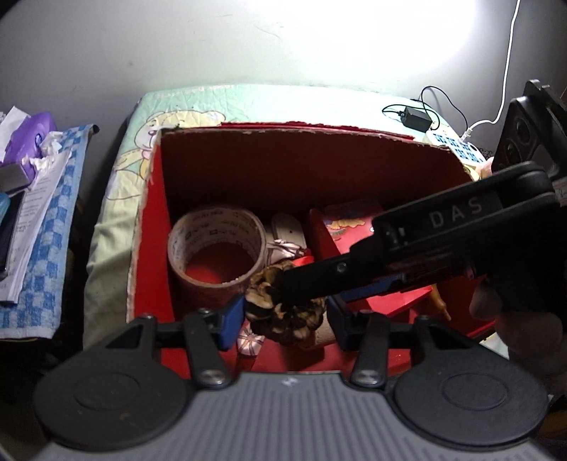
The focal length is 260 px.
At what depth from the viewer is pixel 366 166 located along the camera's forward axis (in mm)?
253

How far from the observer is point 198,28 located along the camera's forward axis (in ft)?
1.219

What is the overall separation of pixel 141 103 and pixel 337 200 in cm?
44.3

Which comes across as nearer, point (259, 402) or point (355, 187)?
point (259, 402)

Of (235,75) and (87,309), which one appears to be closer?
(87,309)

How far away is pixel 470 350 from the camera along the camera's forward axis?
0.204 ft

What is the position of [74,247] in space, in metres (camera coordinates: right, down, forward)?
(-0.463, 0.024, 0.423)

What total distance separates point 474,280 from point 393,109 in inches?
19.63

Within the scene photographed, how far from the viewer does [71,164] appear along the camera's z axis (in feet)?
1.035

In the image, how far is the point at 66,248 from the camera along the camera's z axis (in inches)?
10.43

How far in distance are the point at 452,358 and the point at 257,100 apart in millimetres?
526

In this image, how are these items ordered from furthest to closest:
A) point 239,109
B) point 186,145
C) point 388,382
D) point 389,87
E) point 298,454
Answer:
point 389,87 → point 239,109 → point 186,145 → point 388,382 → point 298,454

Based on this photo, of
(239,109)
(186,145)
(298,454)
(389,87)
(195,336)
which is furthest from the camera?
(389,87)

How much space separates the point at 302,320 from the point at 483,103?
103.7 cm

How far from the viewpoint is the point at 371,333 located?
0.085 m

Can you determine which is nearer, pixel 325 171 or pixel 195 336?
pixel 195 336

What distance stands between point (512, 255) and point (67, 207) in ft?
1.580

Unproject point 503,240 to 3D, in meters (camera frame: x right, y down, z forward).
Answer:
(0.092, 0.002, 0.087)

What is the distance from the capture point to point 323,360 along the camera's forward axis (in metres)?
0.223

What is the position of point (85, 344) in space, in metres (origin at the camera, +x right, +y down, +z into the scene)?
(-0.205, 0.108, 0.185)

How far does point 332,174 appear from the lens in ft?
0.825

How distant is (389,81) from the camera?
1.909 feet

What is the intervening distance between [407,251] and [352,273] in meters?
0.034
